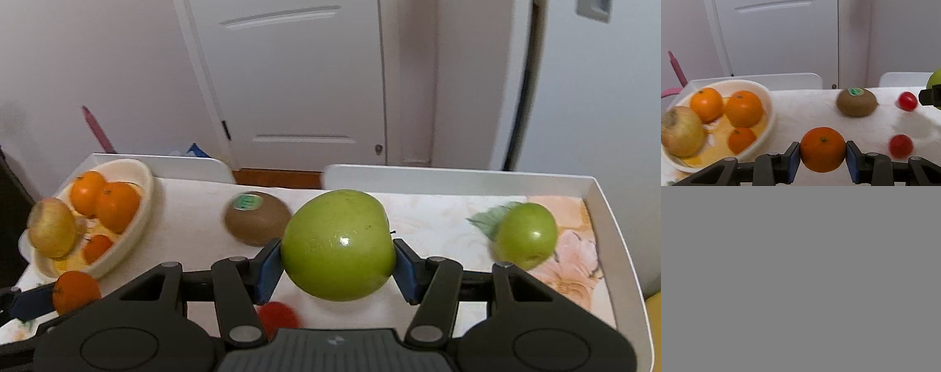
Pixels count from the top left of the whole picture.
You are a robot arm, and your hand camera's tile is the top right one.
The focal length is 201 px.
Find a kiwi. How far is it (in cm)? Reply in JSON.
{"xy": [857, 101], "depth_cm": 28.5}
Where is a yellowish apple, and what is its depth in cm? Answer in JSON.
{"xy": [681, 131], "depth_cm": 20.2}
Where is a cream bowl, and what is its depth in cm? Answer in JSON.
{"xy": [770, 103], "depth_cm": 28.4}
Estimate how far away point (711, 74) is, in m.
1.129
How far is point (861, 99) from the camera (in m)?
0.286
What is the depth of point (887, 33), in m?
0.800
